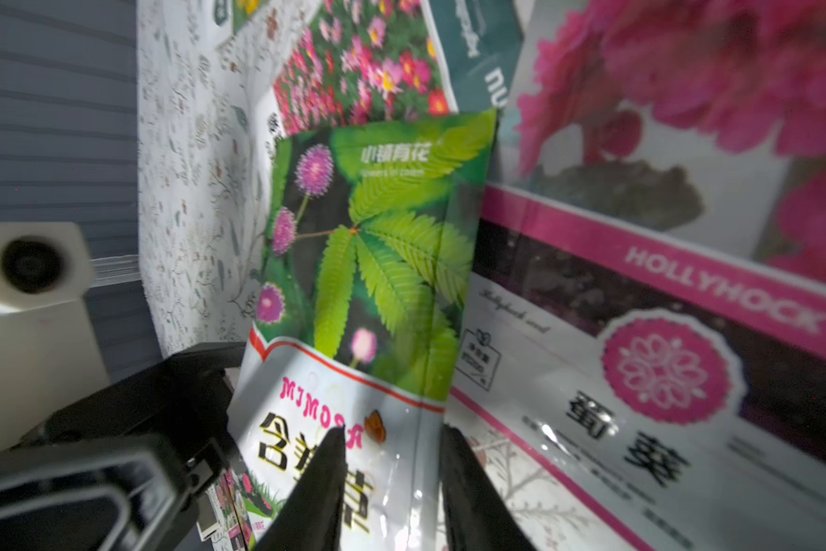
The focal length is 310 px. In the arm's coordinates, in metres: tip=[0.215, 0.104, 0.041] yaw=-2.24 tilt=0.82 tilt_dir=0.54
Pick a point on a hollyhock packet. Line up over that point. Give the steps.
Hollyhock packet: at (641, 330)
Spot straight below the gripper: (398, 444)
Error right in the image ≈ 0.049 m
Error up in the image ≈ 0.039 m
Image right, in the arm's axes = (cos(yaw), sin(yaw)) = (cos(-2.24), sin(-2.24)) = (-0.620, -0.784)
Image up, in the arm's axes = (-sin(yaw), cos(yaw)) = (0.784, -0.620)
Move = error right · image right + error up · image up = 0.049 · (-0.620, -0.784) + 0.039 · (0.784, -0.620) = (0.000, -0.063) m
New position = tip + move = (0.215, 0.104) + (0.000, -0.063) = (0.215, 0.041) m
Distance to move = √(0.000² + (-0.063)²) = 0.063 m
Lined up before moving (within 0.02 m)? 0.063 ≥ 0.02, so no
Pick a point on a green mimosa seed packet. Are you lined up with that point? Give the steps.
Green mimosa seed packet: at (379, 243)
Spot straight below the gripper: (398, 444)
Error right in the image ≈ -0.018 m
Error up in the image ≈ 0.055 m
Image right, in the arm's axes = (cos(yaw), sin(yaw)) = (cos(-2.24), sin(-2.24)) = (-0.620, -0.784)
Image up, in the arm's axes = (-sin(yaw), cos(yaw)) = (0.784, -0.620)
Move = error right · image right + error up · image up = -0.018 · (-0.620, -0.784) + 0.055 · (0.784, -0.620) = (0.054, -0.020) m
New position = tip + move = (0.215, 0.104) + (0.054, -0.020) = (0.269, 0.084) m
Distance to move = √(0.054² + (-0.020)²) = 0.058 m
Lined up (within 0.02 m)? 0.058 ≥ 0.02, so no
